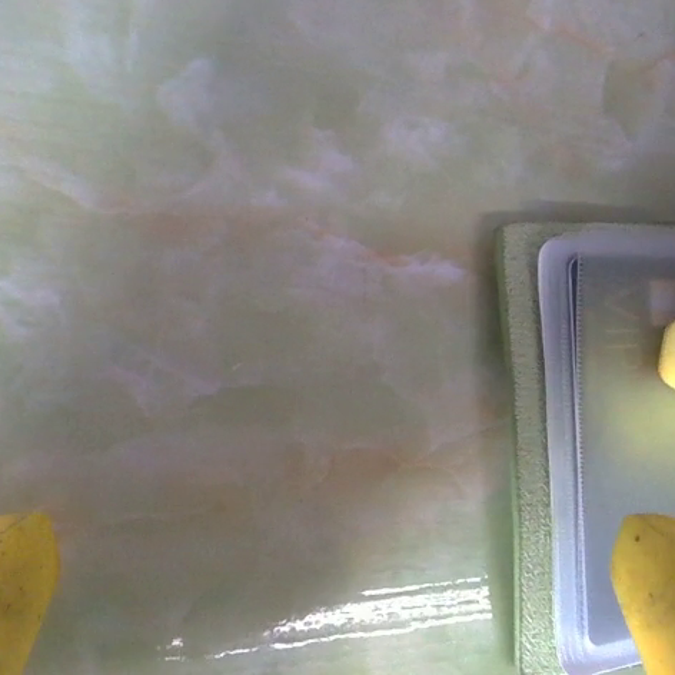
Prompt: Is the small folding card holder seen at (612, 476) on the gripper's line, within 4.1 cm? (Y/N)
Response: N

Prompt: Quick one: depth of the small folding card holder seen at (612, 476)?
Response: Its depth is about 14.1 cm.

